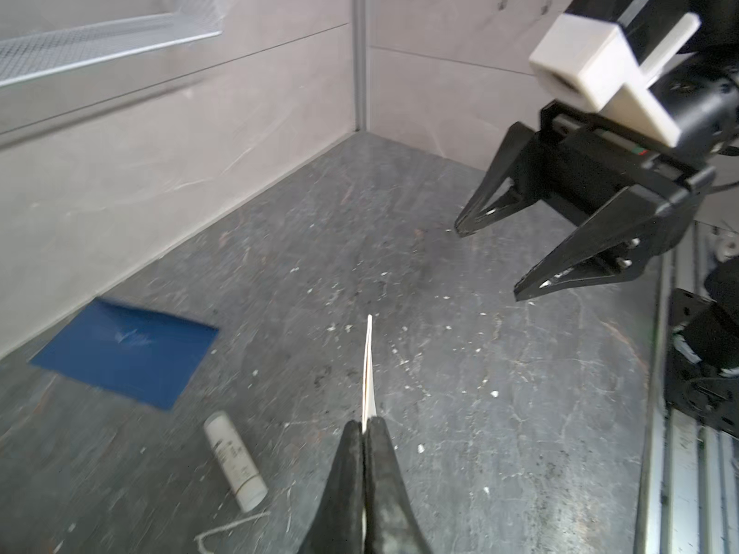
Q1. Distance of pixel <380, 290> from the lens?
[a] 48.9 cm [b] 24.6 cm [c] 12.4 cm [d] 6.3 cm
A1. a

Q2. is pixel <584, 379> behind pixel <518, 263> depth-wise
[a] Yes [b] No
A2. b

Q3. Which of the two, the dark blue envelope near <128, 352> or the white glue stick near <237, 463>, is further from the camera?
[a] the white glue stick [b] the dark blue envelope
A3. b

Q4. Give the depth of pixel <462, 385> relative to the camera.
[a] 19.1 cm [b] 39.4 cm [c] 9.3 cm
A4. b

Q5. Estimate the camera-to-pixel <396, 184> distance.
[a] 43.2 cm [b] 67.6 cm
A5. b

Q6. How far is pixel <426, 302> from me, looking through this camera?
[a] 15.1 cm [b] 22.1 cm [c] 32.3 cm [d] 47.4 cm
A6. d

